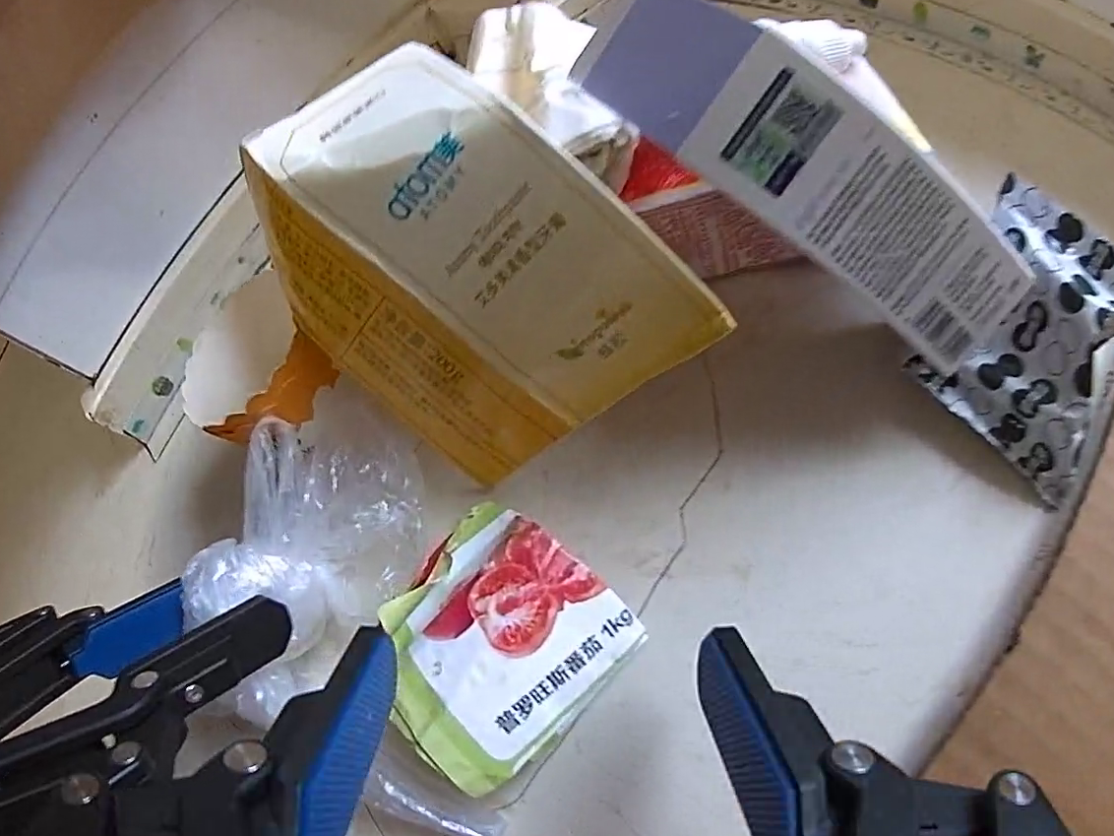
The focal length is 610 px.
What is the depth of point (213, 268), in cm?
24.3
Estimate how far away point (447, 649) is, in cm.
13.8
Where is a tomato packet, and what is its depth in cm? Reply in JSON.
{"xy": [508, 630], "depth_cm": 13.6}
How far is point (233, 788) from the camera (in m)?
0.067
